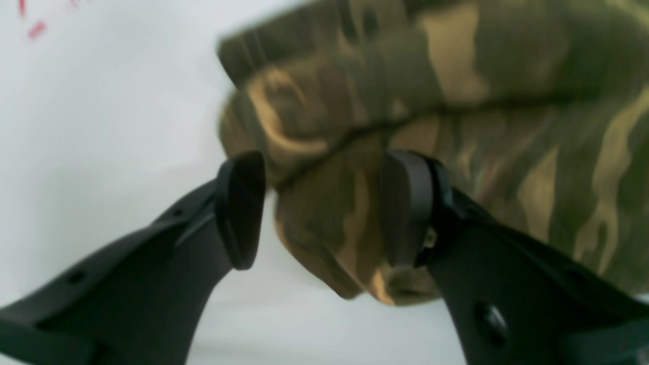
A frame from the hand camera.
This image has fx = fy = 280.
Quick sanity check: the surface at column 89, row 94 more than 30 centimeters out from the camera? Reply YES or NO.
NO
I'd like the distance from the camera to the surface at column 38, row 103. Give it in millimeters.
195 millimeters
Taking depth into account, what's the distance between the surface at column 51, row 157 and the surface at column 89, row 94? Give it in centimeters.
6.7 centimeters
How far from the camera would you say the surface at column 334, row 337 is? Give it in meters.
0.180 meters
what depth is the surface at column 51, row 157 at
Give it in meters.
0.202 meters
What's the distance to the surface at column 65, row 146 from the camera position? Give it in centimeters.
19.6 centimeters
